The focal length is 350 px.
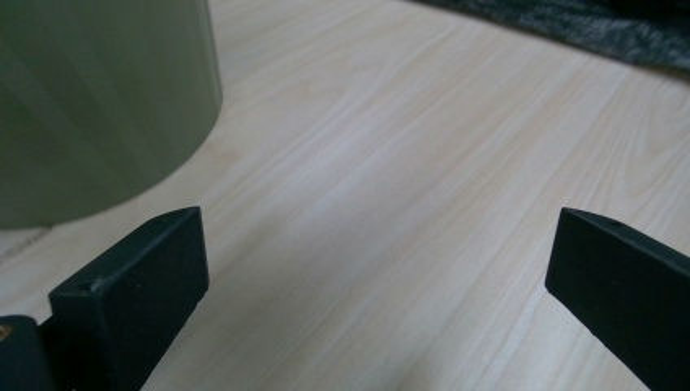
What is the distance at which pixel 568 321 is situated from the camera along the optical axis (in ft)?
0.50

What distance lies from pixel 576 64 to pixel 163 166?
0.28 metres

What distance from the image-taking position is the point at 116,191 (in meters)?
0.17

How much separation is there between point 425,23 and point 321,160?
0.517ft

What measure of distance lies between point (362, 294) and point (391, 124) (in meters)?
0.10

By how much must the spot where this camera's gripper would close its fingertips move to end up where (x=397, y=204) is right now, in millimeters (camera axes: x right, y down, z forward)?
(17, -3, 68)

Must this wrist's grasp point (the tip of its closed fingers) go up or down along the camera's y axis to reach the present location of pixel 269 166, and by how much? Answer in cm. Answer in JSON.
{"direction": "up", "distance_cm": 2.3}

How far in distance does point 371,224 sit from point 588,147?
144mm

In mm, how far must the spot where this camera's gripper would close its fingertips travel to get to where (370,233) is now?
59

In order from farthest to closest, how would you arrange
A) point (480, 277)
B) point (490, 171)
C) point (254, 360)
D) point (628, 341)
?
point (490, 171) > point (480, 277) > point (254, 360) > point (628, 341)

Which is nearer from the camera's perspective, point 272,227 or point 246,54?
point 272,227

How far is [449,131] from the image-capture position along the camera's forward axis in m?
0.21

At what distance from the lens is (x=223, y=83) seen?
224mm

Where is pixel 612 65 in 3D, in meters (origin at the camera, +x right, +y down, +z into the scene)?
(0.195, -0.095, 0.256)

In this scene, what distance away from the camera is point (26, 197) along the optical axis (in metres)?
0.14

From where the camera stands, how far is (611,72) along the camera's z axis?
0.25m

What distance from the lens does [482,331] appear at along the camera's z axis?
0.489ft

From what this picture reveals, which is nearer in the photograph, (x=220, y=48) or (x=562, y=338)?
(x=562, y=338)

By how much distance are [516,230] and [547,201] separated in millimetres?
28

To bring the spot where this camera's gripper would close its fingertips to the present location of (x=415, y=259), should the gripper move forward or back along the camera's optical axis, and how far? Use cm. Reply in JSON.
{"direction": "forward", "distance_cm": 5.2}

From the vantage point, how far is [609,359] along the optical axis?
0.15 m

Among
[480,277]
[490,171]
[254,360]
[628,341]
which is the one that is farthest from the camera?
[490,171]

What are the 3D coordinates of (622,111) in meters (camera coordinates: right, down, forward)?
(0.181, -0.055, 0.229)

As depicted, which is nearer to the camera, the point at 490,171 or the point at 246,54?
the point at 490,171

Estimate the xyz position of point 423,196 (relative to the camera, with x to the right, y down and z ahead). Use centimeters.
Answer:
(4.1, 0.0, 18.5)

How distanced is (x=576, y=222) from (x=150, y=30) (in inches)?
6.01

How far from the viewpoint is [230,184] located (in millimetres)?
182
